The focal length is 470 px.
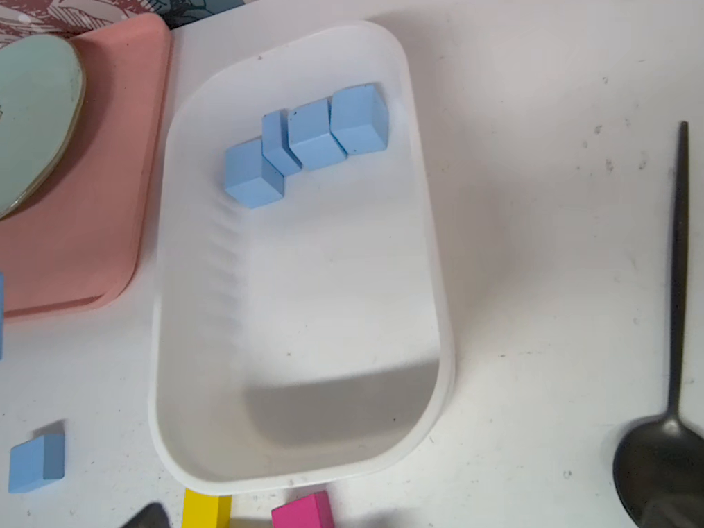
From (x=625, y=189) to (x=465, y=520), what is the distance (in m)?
0.193

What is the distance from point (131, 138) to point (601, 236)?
387 millimetres

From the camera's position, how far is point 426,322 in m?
0.276

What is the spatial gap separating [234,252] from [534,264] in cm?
20.7

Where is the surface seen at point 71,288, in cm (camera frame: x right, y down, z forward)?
(-22.1, 1.8, 40.4)

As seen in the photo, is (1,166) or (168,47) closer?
(168,47)

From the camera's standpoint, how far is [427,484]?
0.251 meters

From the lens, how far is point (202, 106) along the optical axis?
1.069 feet

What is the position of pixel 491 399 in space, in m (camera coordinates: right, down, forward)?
(0.078, 0.069, 0.251)

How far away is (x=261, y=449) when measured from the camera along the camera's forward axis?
11.53 inches

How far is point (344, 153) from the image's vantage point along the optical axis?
0.329m

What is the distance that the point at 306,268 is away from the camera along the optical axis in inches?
12.63

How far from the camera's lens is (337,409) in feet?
0.928

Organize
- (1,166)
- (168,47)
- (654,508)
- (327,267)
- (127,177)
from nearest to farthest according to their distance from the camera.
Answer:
1. (654,508)
2. (327,267)
3. (127,177)
4. (168,47)
5. (1,166)

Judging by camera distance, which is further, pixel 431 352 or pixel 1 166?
pixel 1 166

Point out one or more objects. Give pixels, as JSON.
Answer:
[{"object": "white tray", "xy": [441, 309]}]

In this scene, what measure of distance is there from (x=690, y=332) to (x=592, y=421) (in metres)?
0.066

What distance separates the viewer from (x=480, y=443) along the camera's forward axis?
24.7cm
